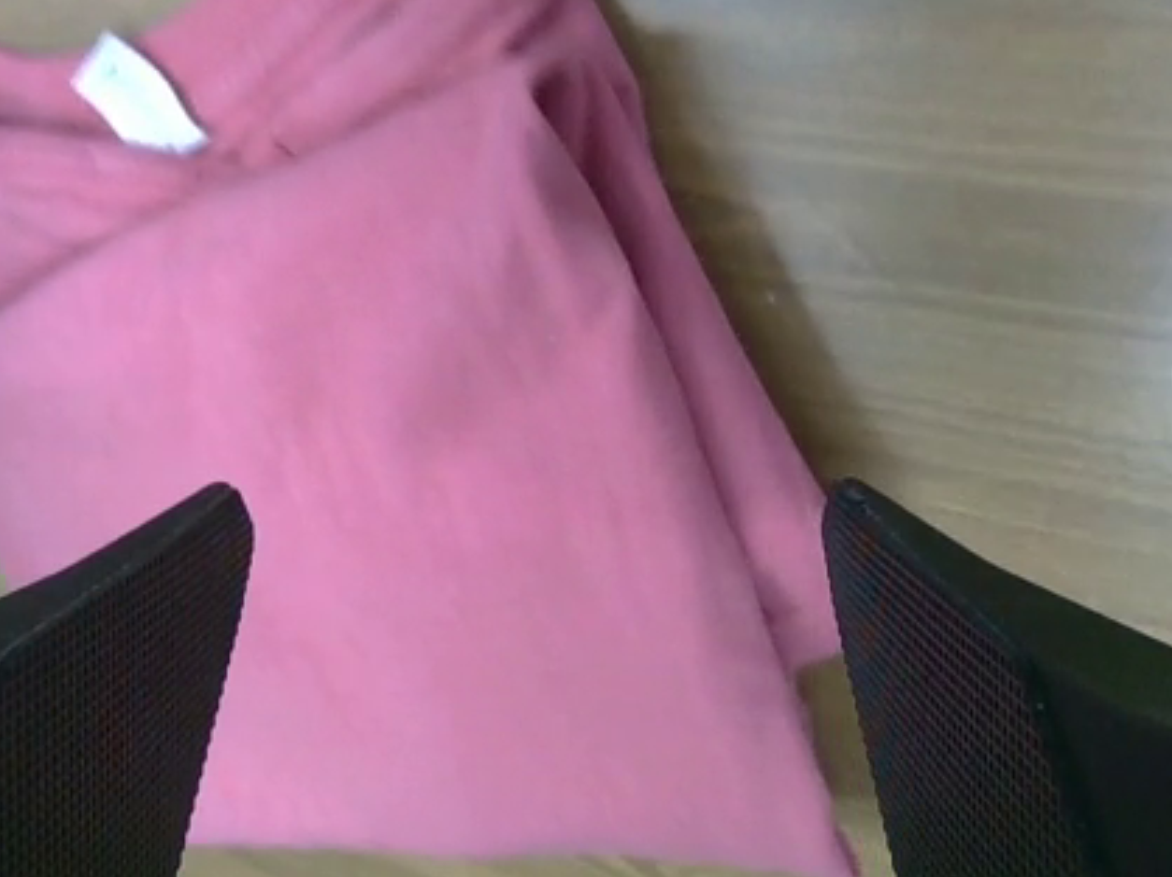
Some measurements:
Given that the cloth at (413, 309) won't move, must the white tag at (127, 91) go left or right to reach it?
Right

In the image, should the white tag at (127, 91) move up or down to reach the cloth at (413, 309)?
Down

